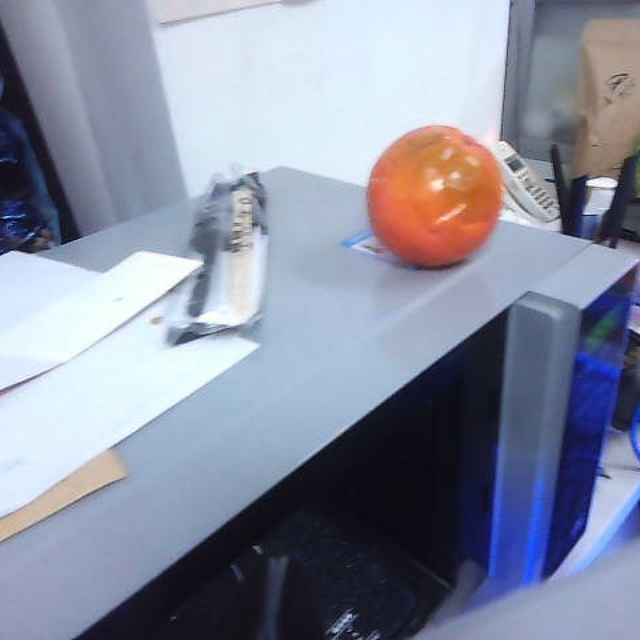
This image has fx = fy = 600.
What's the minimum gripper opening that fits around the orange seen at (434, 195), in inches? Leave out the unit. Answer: 2.9
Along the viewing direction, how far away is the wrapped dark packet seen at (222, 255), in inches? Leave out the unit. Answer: 14.5
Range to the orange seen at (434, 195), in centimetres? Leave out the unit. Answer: 31.3
